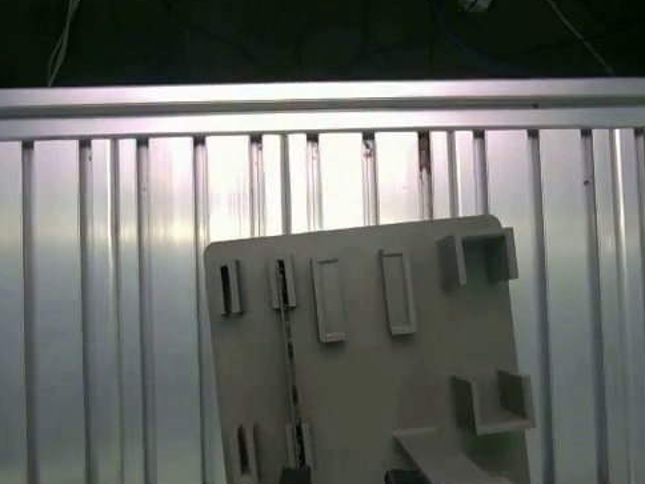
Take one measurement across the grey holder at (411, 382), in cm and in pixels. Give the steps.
Actual size ≈ 19.9 cm
Edge pixels: (220, 407), (525, 377)
Size in pixels = √((525 - 220)² + (407 - 377)²) = 306 px
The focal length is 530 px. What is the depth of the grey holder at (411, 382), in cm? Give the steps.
Depth = focal length · actual size / size in pixels = 530 · 19.9 / 306 = 34.5 cm
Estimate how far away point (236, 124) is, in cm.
37.0
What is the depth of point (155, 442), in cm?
36.1
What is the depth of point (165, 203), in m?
0.37
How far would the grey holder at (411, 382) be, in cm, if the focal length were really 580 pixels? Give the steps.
Depth = focal length · actual size / size in pixels = 580 · 19.9 / 306 = 37.7 cm
